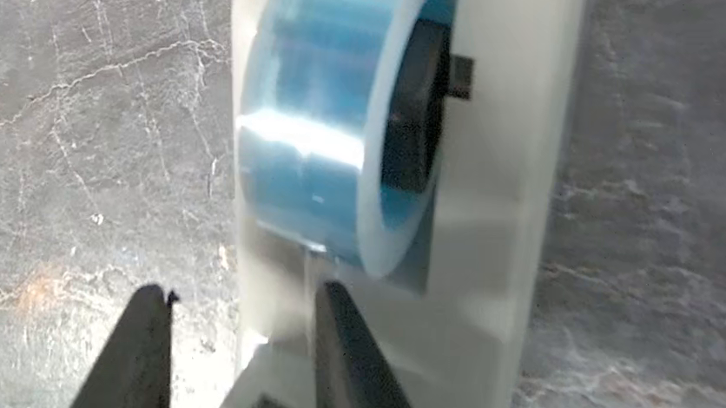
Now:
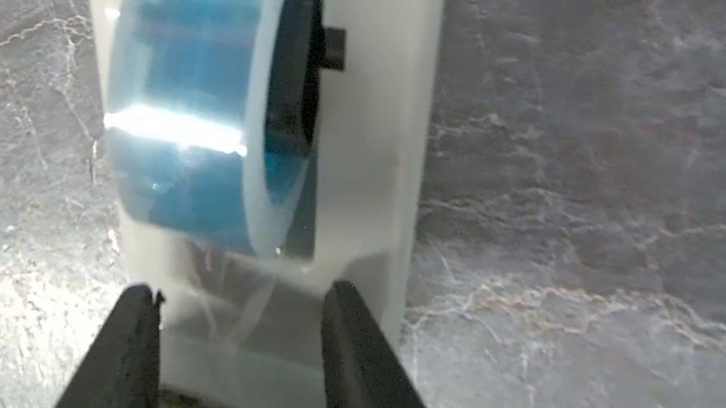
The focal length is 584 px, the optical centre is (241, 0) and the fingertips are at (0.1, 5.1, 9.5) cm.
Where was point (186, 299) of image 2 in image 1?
[291, 317]
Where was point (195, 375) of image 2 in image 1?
[296, 394]
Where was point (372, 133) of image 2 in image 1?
[495, 161]
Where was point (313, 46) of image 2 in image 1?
[439, 74]
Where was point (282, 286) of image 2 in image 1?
[390, 318]
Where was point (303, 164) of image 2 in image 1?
[421, 197]
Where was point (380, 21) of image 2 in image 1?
[509, 53]
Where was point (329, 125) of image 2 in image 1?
[451, 153]
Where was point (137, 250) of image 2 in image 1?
[248, 261]
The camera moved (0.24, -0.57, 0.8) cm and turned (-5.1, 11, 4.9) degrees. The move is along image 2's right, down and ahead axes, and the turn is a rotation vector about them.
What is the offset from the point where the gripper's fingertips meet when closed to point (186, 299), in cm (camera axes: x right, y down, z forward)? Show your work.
Match in image 1: (291, 317)
Lens distortion: small
With the camera's turn undone = (291, 317) rotated by (5.1, -11, -4.9) degrees = (202, 252)
Shift in y = 252 − 299 = -47 px
Pixels from centre = 252 − 0 = 252 px
Depth = (focal length × move down − pixels from centre × move ahead) ÷ shift = (584 × (-0.57) − 252 × 0.8) ÷ (-47) = (-332.88 − 201.6) ÷ (-47) = -534.48 ÷ (-47) = 11.4 cm
Right of the camera ≈ -1.1 cm
Down from the camera ≈ 5.4 cm
From the fingertips = (right, down, depth) − fingertips = (-1.1, 5.4, 11.4) − (0.1, 5.1, 9.5) = (-1.2, 0.3, 1.9) cm
Between the fingers? no
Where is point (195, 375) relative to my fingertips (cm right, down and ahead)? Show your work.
Match in image 1: (296, 394)
Lens distortion: small
With the camera's turn undone = (296, 394) rotated by (5.1, -11, -4.9) degrees = (213, 320)
Shift in y = 320 − 375 = -55 px
Pixels from centre = 320 − 0 = 320 px
Depth = (focal length × move down − pixels from centre × move ahead) ÷ shift = (584 × (-0.57) − 320 × 0.8) ÷ (-55) = (-332.88 − 256) ÷ (-55) = -588.88 ÷ (-55) = 10.7 cm
Right of the camera ≈ -0.8 cm
Down from the camera ≈ 6.4 cm
From the fingertips = (right, down, depth) − fingertips = (-0.8, 6.4, 10.7) − (0.1, 5.1, 9.5) = (-0.9, 1.3, 1.2) cm
Between the fingers? maybe
